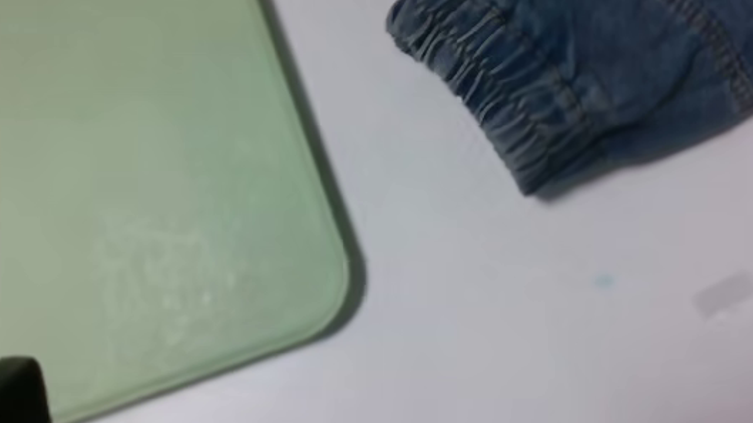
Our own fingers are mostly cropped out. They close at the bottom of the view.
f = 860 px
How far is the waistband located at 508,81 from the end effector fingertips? Something like 27.4 cm.
